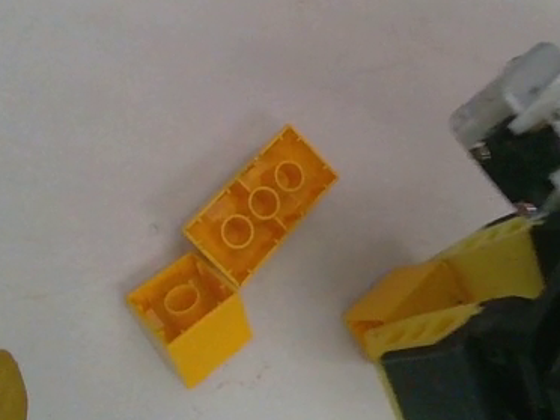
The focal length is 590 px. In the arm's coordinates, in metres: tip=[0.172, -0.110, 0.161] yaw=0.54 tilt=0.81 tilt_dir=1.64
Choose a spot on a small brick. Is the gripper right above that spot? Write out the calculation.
Small brick: at (187, 318)
Spot straight below the gripper: (160, 343)
Error right in the picture ≈ 0.010 m
Error up in the picture ≈ 0.008 m
Picture right, in the arm's axes = (cos(yaw), sin(yaw)) = (cos(0.54), sin(0.54)) = (0.858, 0.514)
Picture up, in the arm's axes = (-sin(yaw), cos(yaw)) = (-0.514, 0.858)
Move = error right × picture right + error up × picture up = 0.010 × (0.858, 0.514) + 0.008 × (-0.514, 0.858) = (0.004, 0.012) m
New position = tip + move = (0.172, -0.110) + (0.004, 0.012) = (0.176, -0.098) m
Distance to move = √(0.004² + 0.012²) = 0.013 m
Lined up (within 0.02 m)? 0.013 < 0.02, so yes
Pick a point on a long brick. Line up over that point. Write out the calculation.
Long brick: at (262, 202)
Spot straight below the gripper: (160, 343)
Error right in the picture ≈ 0.039 m
Error up in the picture ≈ 0.054 m
Picture right, in the arm's axes = (cos(yaw), sin(yaw)) = (cos(0.54), sin(0.54)) = (0.858, 0.514)
Picture up, in the arm's axes = (-sin(yaw), cos(yaw)) = (-0.514, 0.858)
Move = error right × picture right + error up × picture up = 0.039 × (0.858, 0.514) + 0.054 × (-0.514, 0.858) = (0.006, 0.066) m
New position = tip + move = (0.172, -0.110) + (0.006, 0.066) = (0.178, -0.044) m
Distance to move = √(0.006² + 0.066²) = 0.066 m
Lined up before moving (within 0.02 m)? 0.066 ≥ 0.02, so no
